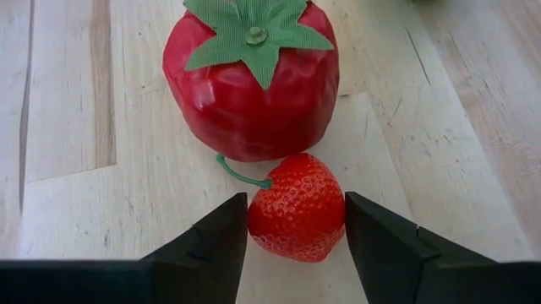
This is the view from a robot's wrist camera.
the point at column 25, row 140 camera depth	135 mm
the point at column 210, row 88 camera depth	80 mm
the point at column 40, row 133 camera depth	136 mm
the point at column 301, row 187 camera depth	96 mm
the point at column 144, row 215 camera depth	124 mm
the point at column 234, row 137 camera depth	88 mm
